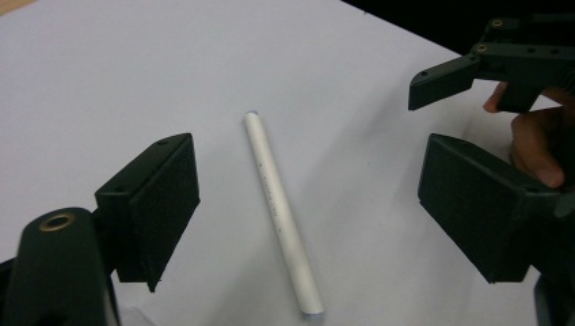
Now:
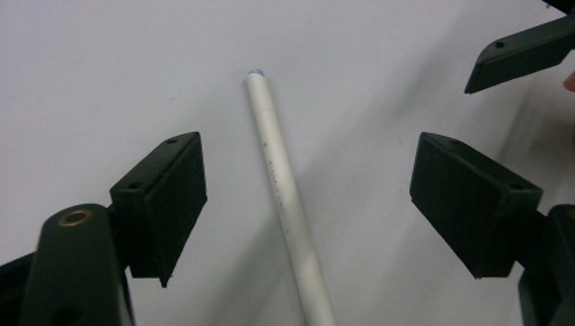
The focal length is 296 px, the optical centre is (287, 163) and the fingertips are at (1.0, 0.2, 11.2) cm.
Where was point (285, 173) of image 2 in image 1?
[277, 185]
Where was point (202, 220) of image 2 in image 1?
[199, 232]
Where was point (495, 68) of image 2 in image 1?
[425, 90]
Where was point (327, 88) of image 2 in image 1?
[309, 124]
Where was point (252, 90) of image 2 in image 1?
[249, 125]
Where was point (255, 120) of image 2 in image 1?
[252, 147]
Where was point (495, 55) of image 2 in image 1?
[422, 80]
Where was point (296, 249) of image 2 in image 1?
[288, 245]
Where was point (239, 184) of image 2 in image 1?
[238, 197]
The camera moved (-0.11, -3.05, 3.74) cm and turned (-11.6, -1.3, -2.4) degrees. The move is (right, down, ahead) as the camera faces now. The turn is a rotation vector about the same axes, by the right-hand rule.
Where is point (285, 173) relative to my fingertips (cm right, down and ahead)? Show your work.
In image 1: (277, 185)
Lens distortion: small
With the camera's turn undone = (277, 185) rotated by (11.6, 1.3, 2.4) degrees = (284, 125)
Disparity in y = 125 - 173 = -48 px
Pixels from centre = 125 - 163 = -38 px
Depth = (focal length * move down - pixels from centre * move ahead) / disparity = (296 * (-3.05) - (-38) * 3.74) / (-48) = (-902.8 - (-142.12)) / (-48) = -760.68 / (-48) = 15.8 cm
Right of the camera = (x - centre x) * depth / focal length = (285 - 287) * 15.8 / 296 = -0.1 cm
Down from the camera = (y - centre y) * depth / focal length = (173 - 163) * 15.8 / 296 = 0.5 cm
Offset = (right, down, depth) - fingertips = (-0.1, 0.5, 15.8) - (1.0, 0.2, 11.2) = (-1.1, 0.3, 4.6) cm
Between the fingers? no
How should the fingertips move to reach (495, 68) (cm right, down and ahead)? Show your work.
In image 1: (425, 90)
Lens distortion: small
With the camera's turn undone = (425, 90) rotated by (11.6, 1.3, 2.4) degrees = (448, 28)
Disparity in x = 448 - 495 = -47 px
Pixels from centre = 448 - 287 = 161 px
Depth = (focal length * move right - pixels from centre * move ahead) / disparity = (296 * (-0.11) - 161 * 3.74) / (-47) = (-32.56 - 602.14) / (-47) = -634.7 / (-47) = 13.5 cm
Right of the camera = (x - centre x) * depth / focal length = (495 - 287) * 13.5 / 296 = 9.5 cm
Down from the camera = (y - centre y) * depth / focal length = (68 - 163) * 13.5 / 296 = -4.3 cm
Offset = (right, down, depth) - fingertips = (9.5, -4.3, 13.5) - (1.0, 0.2, 11.2) = (8.5, -4.5, 2.3) cm
Between the fingers? no
